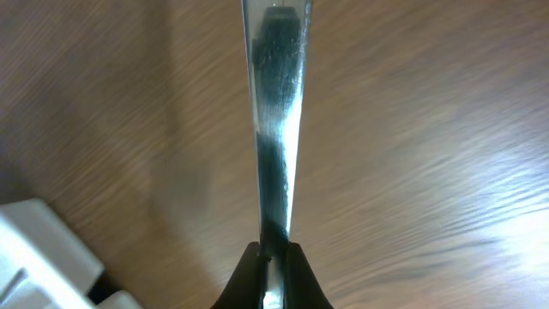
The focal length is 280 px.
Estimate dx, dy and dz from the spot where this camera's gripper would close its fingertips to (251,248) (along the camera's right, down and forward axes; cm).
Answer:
(-0.6, -0.6, -1.0)

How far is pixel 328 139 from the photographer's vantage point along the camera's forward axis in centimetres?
18.2

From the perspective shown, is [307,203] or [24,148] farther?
[24,148]

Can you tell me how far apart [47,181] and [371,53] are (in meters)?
0.263

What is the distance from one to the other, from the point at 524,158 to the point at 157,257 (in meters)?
0.267

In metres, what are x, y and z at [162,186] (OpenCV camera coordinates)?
(-0.083, 0.025, 0.210)

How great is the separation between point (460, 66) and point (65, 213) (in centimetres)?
30.7

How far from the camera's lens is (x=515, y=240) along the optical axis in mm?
180

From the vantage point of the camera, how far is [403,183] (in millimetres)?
182

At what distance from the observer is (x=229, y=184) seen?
20.0 cm

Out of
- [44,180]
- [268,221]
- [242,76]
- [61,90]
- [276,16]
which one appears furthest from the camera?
[44,180]

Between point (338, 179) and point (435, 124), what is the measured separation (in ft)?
0.224

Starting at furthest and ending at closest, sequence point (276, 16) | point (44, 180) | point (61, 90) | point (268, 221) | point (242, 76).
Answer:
point (44, 180), point (61, 90), point (242, 76), point (268, 221), point (276, 16)

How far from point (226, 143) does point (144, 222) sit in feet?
0.318

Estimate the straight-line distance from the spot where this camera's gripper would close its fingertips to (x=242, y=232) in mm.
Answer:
119

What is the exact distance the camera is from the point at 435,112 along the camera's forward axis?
6.60 inches

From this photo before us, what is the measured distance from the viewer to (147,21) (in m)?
0.180

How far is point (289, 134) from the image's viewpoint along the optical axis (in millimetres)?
80

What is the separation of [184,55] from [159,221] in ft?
0.418

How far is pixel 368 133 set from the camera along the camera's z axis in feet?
0.580

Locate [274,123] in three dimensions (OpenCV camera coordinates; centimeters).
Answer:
(0.1, -0.8, 7.8)

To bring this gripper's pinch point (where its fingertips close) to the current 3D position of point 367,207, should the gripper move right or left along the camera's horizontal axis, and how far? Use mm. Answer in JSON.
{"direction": "right", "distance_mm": 65}

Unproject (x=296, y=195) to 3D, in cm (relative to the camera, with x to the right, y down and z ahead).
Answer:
(1.7, 2.9, 19.5)

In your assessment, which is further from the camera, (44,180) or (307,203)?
(44,180)

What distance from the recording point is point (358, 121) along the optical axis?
0.176m

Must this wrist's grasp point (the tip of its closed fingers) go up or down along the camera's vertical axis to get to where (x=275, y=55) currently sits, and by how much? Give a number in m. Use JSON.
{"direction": "up", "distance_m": 0.060}

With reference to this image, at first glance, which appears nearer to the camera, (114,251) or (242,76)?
(242,76)
